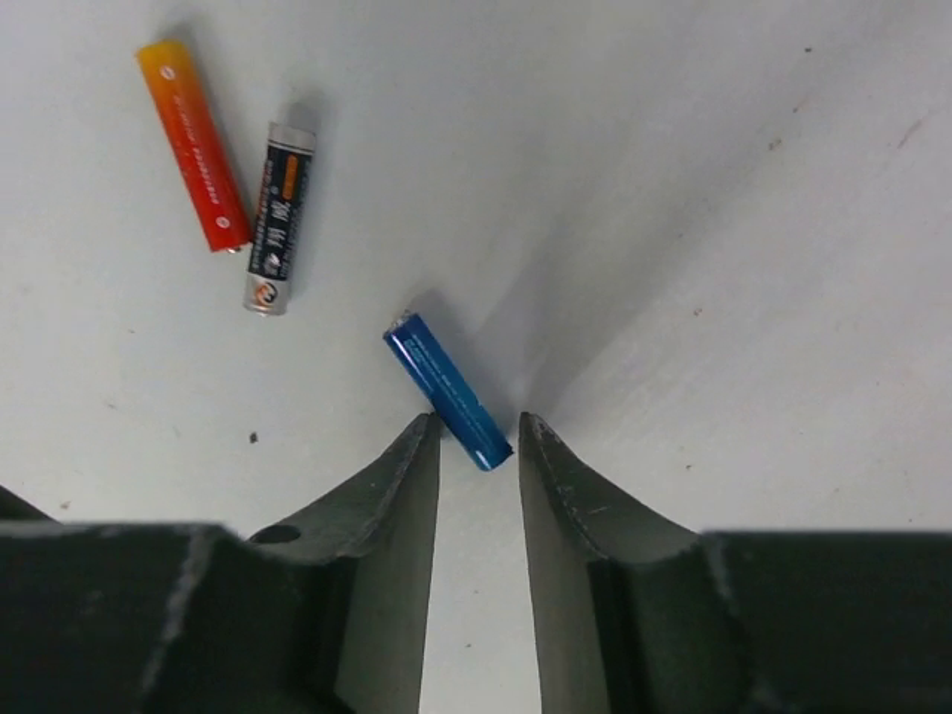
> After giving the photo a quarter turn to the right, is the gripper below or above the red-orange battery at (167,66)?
Below.
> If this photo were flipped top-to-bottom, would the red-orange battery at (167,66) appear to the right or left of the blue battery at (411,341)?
Left.
